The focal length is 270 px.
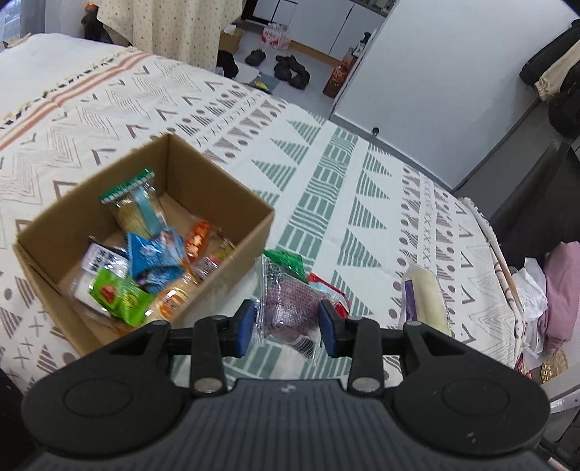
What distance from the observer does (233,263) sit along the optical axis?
0.678ft

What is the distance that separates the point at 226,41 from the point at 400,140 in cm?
138.1

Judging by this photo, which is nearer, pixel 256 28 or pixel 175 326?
pixel 175 326

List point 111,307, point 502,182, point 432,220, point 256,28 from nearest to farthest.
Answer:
1. point 111,307
2. point 432,220
3. point 502,182
4. point 256,28

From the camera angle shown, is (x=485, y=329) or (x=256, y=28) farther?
(x=256, y=28)

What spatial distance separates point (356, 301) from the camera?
13.06 inches

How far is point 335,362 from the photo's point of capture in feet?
0.898

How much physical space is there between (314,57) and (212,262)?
255.8 centimetres

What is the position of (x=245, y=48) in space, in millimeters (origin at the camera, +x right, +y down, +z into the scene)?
(-334, -1546, 1741)

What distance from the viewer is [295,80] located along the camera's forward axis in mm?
1550

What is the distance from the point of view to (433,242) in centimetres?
45.2

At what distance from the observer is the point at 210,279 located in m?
0.182

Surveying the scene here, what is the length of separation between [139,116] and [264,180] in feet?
0.864

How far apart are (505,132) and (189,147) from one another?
1626mm

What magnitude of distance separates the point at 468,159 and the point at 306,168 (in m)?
1.378

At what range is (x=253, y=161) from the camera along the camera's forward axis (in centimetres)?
41.4

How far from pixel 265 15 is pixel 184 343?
337.0 cm

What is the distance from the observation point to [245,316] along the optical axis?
0.114 metres

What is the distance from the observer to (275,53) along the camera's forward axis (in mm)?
1861

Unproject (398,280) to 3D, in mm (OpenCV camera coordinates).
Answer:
(164, 57, 375)

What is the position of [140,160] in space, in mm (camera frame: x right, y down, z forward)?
(-149, -82, 235)

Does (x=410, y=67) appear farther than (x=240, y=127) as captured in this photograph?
Yes

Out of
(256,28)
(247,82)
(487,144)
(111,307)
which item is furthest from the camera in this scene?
(256,28)
